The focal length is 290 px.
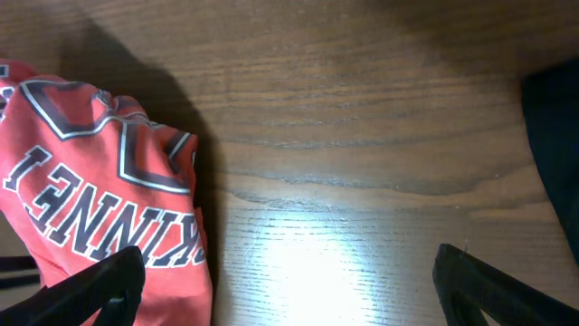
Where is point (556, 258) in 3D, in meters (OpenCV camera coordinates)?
(0.168, 0.060, 0.181)

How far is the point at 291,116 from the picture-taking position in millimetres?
213

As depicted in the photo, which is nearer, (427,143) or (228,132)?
(427,143)

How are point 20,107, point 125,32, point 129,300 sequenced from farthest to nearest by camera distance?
point 125,32 → point 20,107 → point 129,300

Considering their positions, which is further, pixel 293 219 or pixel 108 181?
pixel 293 219

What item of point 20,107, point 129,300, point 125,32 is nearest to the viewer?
point 129,300

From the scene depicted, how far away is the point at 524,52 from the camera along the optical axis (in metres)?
0.168

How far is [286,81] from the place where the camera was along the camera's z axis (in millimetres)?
210

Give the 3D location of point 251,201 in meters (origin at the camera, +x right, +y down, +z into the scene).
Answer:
(-0.028, 0.032, 0.233)

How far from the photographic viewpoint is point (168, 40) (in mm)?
230

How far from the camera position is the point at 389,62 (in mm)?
189

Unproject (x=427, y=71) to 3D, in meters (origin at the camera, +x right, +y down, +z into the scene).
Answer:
(0.089, -0.057, 0.184)

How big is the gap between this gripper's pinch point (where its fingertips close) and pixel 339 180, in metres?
0.124

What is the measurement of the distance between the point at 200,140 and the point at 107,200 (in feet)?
0.258

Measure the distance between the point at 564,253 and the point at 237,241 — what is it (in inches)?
8.72

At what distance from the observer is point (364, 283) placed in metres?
0.219

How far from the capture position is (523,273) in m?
0.188

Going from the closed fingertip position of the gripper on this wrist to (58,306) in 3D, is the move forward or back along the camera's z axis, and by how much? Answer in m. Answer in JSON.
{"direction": "back", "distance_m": 0.034}

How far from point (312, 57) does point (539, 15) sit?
0.429ft

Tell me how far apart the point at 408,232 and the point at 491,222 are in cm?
5.1

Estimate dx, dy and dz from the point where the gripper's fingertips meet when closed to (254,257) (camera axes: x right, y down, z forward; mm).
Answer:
(-26, 44, 146)

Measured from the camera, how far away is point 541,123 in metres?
0.169

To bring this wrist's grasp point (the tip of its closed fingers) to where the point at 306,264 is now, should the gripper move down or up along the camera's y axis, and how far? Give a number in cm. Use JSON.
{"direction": "down", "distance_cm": 4.6}

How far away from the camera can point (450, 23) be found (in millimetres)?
176

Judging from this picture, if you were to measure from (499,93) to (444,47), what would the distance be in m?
0.043

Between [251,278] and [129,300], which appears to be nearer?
[129,300]

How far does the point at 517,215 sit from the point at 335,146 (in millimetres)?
122
